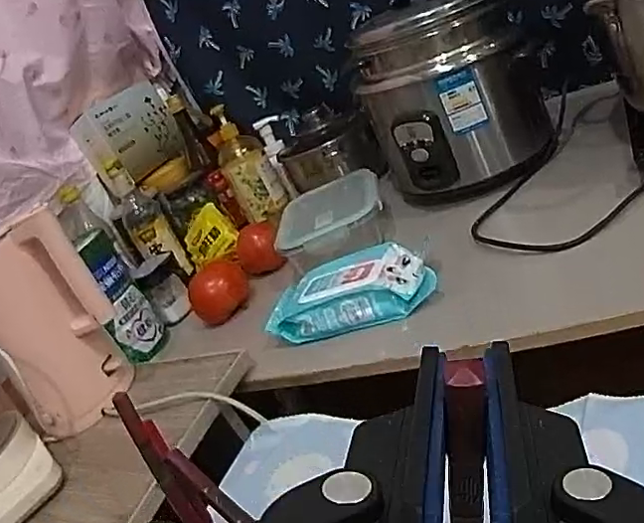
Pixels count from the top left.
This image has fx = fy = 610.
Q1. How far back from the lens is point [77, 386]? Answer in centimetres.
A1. 68.1 centimetres

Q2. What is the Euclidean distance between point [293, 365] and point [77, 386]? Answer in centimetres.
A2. 26.7 centimetres

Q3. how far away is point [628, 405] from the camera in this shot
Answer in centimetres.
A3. 41.0 centimetres

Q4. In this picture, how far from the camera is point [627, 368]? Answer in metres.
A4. 0.516 metres

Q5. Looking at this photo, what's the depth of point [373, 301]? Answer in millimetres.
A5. 637 millimetres

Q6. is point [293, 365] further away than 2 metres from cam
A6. No

